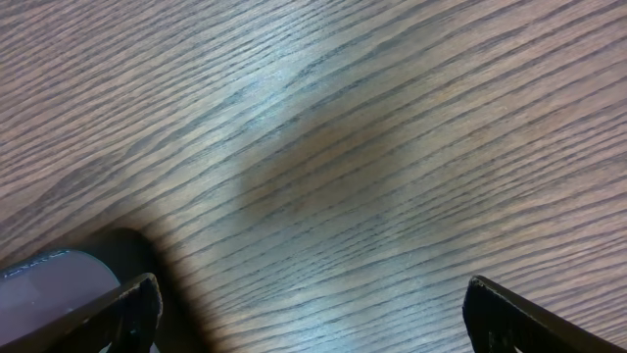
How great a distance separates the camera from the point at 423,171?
17.9 cm

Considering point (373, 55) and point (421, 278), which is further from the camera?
point (421, 278)

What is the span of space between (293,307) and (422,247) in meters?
0.087

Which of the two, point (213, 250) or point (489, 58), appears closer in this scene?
point (489, 58)

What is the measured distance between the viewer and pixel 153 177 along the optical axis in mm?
182

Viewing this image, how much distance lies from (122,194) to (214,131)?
2.64 inches

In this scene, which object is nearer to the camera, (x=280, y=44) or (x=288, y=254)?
(x=280, y=44)

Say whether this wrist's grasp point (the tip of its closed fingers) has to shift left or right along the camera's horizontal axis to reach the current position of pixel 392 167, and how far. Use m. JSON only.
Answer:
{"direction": "right", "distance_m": 0.046}

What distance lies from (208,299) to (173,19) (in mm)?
163

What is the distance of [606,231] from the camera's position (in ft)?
0.605

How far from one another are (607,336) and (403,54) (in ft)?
0.714

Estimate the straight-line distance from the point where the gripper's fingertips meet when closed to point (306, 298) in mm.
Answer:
110

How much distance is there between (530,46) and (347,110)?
100mm

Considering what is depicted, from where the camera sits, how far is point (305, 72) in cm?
16.9

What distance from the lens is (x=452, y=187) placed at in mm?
180

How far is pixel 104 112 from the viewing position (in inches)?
6.89

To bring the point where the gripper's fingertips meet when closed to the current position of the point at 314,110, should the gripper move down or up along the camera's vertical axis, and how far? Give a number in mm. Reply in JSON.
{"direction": "up", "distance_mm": 70}

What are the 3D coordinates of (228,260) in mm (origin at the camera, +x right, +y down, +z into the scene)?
(-50, 52, 192)

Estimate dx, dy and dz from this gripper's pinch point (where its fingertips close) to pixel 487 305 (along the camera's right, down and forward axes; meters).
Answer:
(0.047, 0.000, -0.011)

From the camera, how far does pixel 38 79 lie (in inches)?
6.77

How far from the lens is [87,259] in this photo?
0.494ft

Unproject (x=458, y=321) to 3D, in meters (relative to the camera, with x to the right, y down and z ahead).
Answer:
(0.093, 0.092, 0.198)

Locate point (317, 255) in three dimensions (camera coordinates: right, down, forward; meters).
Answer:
(0.004, 0.048, 0.190)

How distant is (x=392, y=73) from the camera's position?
0.168m
